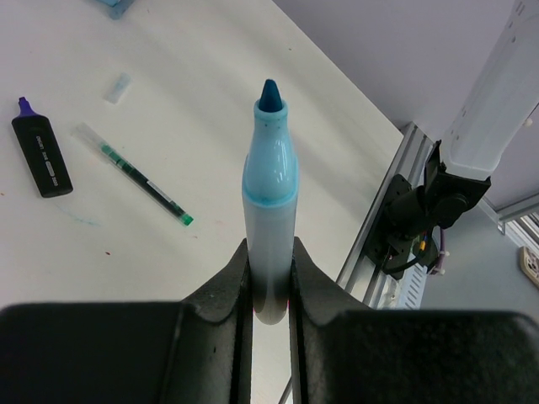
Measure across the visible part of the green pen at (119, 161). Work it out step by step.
Real span ≈ 14.4 cm
Edge pixels: (77, 127), (192, 220)
Span in pixels = √((192 − 77)² + (220 − 127)²) = 148 px
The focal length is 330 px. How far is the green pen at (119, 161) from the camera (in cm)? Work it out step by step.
Distance from the camera = focal length × real span / span in pixels = 330 × 14.4 / 148 = 32.1 cm
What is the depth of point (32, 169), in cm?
27.3
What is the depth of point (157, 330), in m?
0.04
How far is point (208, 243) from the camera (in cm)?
34.0
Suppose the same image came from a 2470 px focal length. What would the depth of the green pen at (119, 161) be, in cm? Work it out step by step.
Distance from the camera = focal length × real span / span in pixels = 2470 × 14.4 / 148 = 240.3 cm
